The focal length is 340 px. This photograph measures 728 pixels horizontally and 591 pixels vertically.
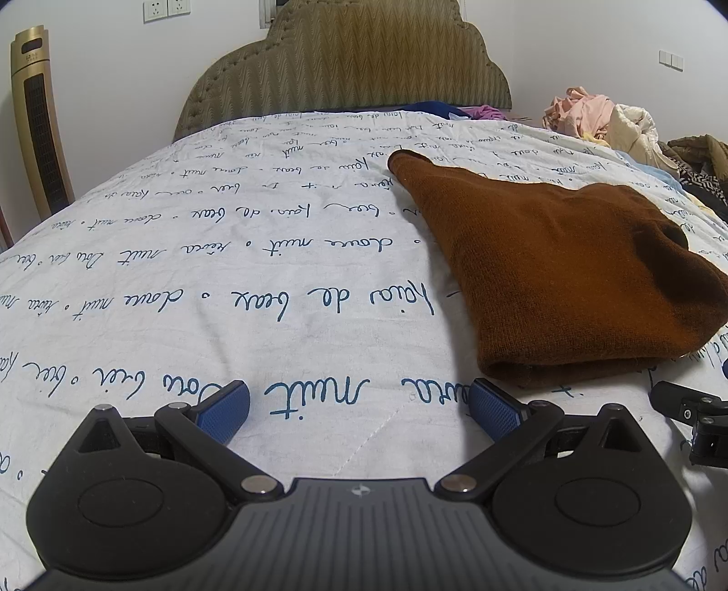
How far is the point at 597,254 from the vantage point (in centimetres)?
19.1

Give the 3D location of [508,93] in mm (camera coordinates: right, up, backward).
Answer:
(1055, 1477, -1920)

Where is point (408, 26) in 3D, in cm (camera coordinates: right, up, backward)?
(23.8, 132.9, -123.1)

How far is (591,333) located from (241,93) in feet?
4.244

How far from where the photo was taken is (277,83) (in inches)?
42.54

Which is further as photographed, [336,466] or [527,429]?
[336,466]

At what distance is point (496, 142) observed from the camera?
555mm

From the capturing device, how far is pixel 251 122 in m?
0.648

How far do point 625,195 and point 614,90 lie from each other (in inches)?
85.39

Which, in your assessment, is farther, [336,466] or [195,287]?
[195,287]

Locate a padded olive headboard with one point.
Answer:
[346, 68]

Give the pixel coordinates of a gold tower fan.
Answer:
(39, 123)

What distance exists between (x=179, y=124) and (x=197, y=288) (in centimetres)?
111.7

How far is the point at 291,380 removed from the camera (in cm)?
14.9

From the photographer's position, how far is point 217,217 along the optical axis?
291 millimetres

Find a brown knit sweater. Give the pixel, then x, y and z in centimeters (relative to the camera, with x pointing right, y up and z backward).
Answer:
(560,268), at (11.4, 1.9, -16.9)

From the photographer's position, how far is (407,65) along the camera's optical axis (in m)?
1.360

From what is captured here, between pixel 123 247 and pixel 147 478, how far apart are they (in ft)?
0.884

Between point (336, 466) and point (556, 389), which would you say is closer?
point (336, 466)

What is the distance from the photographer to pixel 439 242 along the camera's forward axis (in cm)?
22.7
